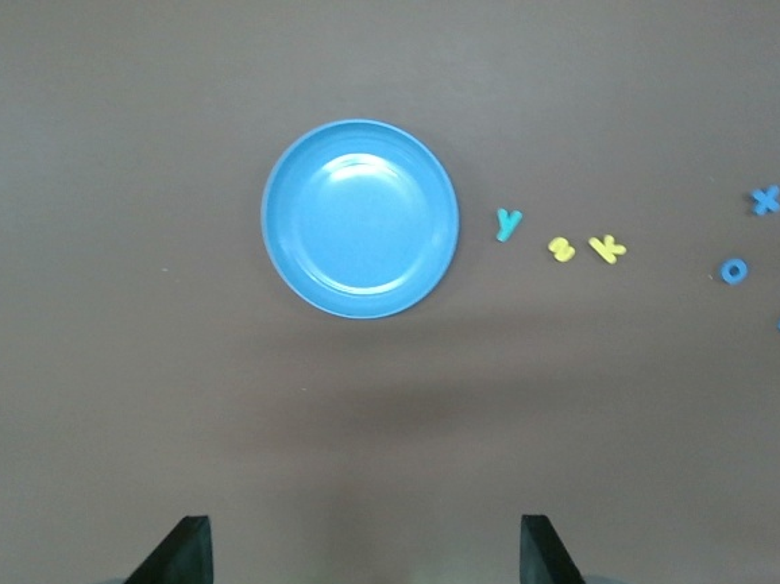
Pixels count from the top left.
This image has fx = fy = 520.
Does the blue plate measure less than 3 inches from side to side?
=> no
